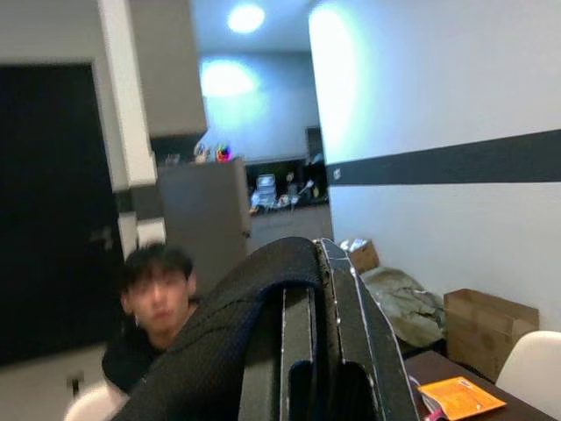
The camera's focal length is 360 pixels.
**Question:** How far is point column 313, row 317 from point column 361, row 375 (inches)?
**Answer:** About 0.5 in.

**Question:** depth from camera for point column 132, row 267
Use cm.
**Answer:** About 84.4 cm.

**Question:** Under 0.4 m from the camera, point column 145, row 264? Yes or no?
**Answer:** No.

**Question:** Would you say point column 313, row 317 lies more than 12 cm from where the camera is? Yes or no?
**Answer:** No.

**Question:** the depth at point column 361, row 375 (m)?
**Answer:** About 0.062 m.

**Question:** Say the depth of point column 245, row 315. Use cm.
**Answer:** About 7.2 cm.

